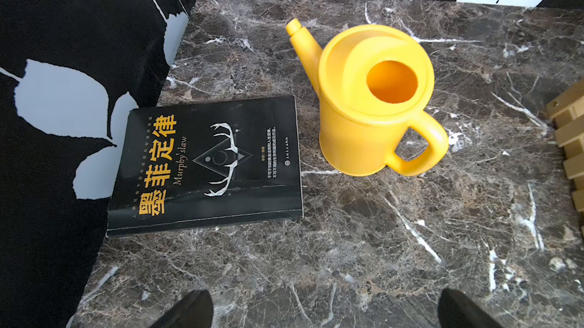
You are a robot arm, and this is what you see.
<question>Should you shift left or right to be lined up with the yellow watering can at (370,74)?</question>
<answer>right</answer>
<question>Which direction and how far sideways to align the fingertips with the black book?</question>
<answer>132 millimetres left</answer>
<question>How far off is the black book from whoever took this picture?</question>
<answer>272 millimetres</answer>
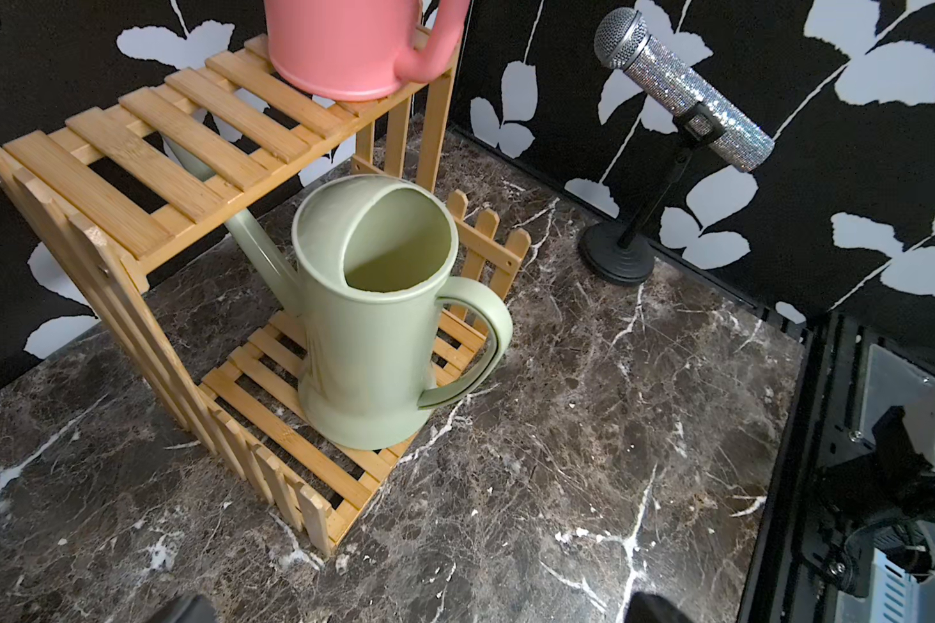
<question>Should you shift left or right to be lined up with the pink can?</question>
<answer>left</answer>
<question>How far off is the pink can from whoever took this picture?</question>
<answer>248 millimetres</answer>
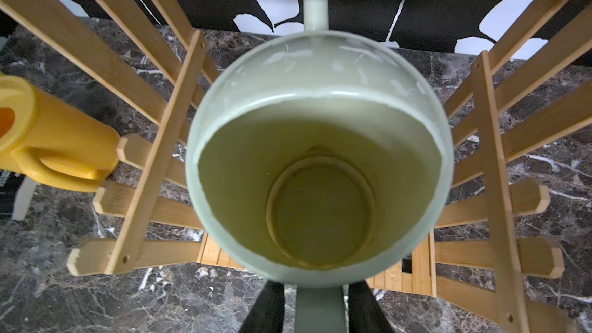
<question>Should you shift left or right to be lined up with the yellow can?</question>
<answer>left</answer>
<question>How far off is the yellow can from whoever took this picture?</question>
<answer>255 millimetres</answer>
